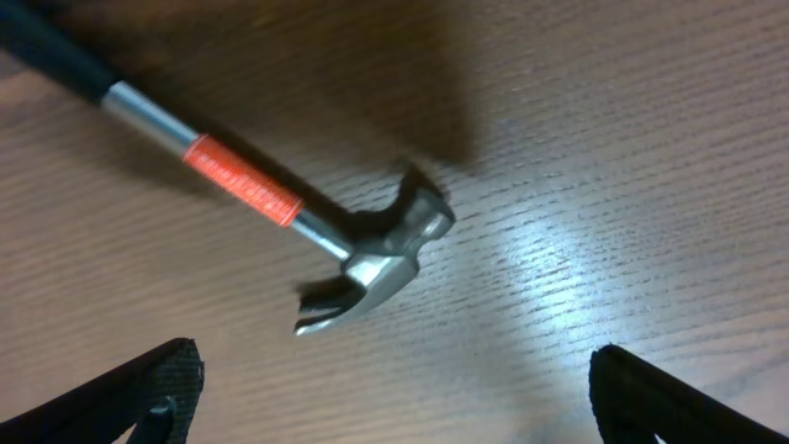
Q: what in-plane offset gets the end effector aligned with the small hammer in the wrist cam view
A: Centering the claw on the small hammer means moving it 0.5 centimeters left and 0.4 centimeters up.
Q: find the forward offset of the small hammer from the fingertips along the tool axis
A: Projected onto the approach axis, the distance from the fingertips to the small hammer comes to 3.7 centimeters.
